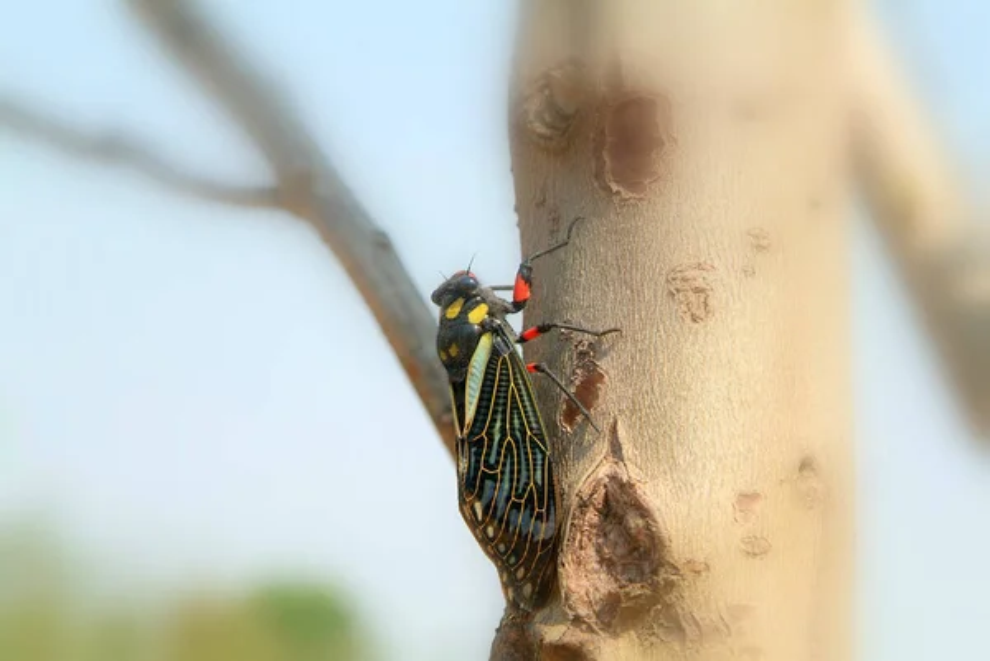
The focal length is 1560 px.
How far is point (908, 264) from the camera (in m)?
0.234
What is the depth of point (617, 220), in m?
0.197
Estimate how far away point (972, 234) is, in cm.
23.1
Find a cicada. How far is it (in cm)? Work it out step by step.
Pixel: (502, 429)
Edge pixels: (469, 267), (525, 607)
Size in pixels = √((525 - 469)² + (607 - 267)²) = 345 px
Physical size ≈ 4.9 cm
Distance = focal length × physical size / size in pixels = 1560 × 4.9 / 345 = 22.2 cm
